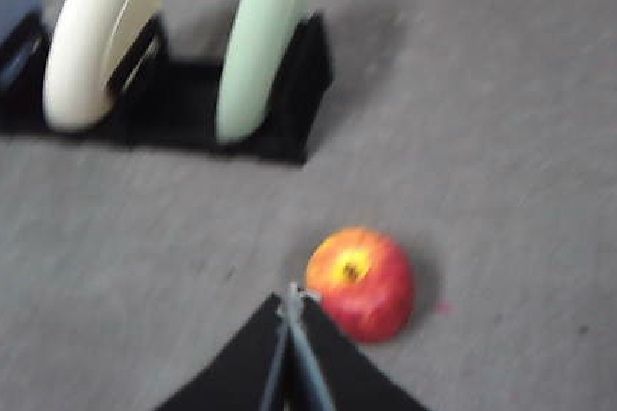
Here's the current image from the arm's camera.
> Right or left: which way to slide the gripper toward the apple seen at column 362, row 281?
Right!
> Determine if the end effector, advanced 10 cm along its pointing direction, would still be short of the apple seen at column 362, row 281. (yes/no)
yes
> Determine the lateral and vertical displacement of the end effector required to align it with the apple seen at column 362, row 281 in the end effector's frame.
Right 4.2 cm, down 13.2 cm
